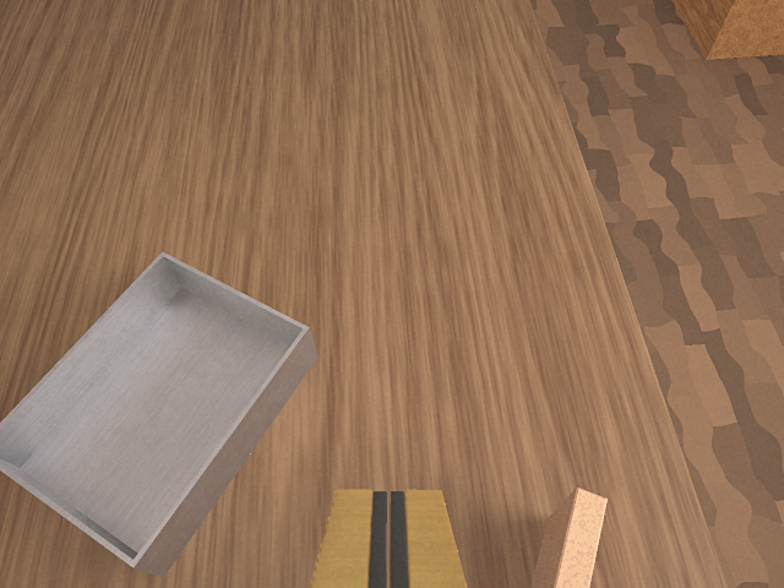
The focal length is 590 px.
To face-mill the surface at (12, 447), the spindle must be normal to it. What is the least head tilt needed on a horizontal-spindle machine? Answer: 0 deg
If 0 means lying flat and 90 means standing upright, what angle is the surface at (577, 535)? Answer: 0 deg
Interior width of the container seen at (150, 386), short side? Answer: 0.105 m
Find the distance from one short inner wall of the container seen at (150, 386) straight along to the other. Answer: 0.137 m
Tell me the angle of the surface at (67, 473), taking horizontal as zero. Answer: 0 deg
